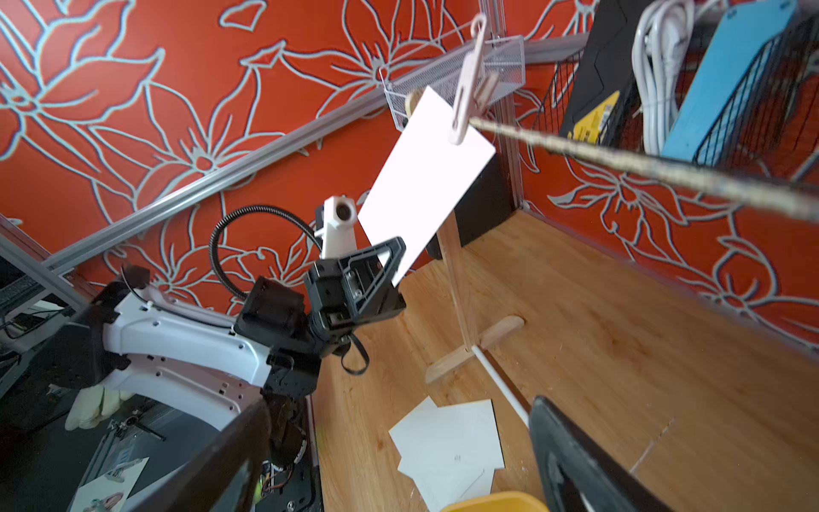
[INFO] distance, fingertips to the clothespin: 20 cm.
